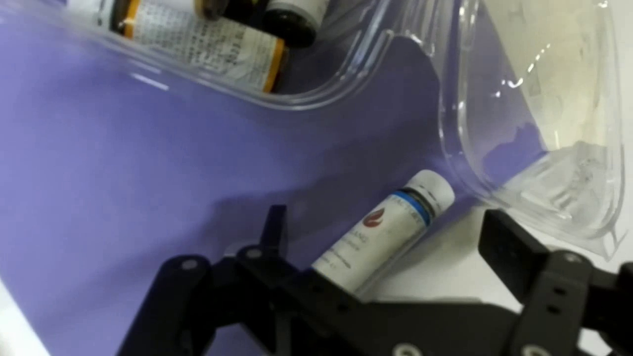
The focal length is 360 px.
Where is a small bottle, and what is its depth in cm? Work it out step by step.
Position in the image: (385, 234)
Endpoints: (369, 213), (405, 251)
Apparent span = √((405 − 369)² + (251 − 213)²) = 52 px
Physical span ≈ 2.3 cm
Depth = focal length × physical span / apparent span = 360 × 2.3 / 52 = 15.9 cm
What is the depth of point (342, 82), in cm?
17.8
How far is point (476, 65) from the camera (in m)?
0.21
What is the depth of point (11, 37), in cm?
13.7
